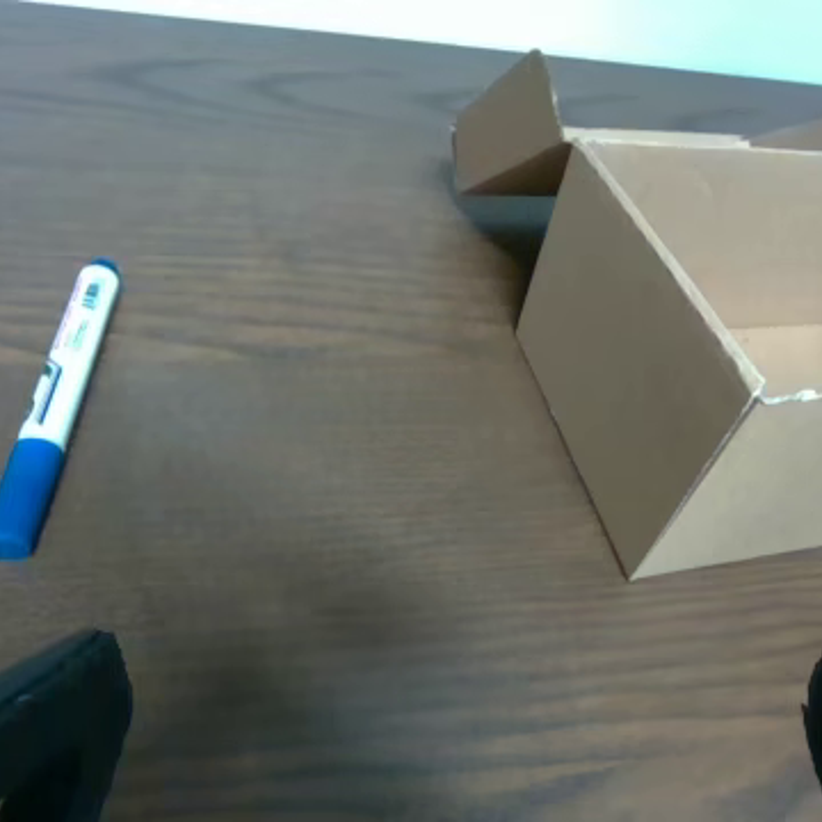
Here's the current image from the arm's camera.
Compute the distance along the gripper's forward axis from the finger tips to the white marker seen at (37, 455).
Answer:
The white marker seen at (37, 455) is 14.0 centimeters ahead.
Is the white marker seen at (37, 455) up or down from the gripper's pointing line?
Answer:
To aim directly at the white marker seen at (37, 455), the end effector must shift, in its own frame, down.
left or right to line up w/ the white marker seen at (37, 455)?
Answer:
For the white marker seen at (37, 455), it's left.
